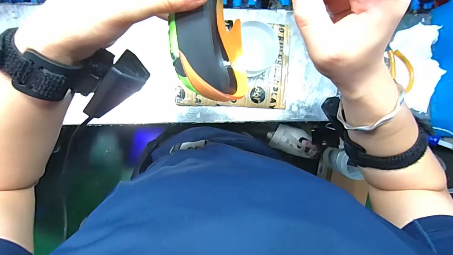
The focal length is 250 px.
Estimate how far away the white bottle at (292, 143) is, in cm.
127.4
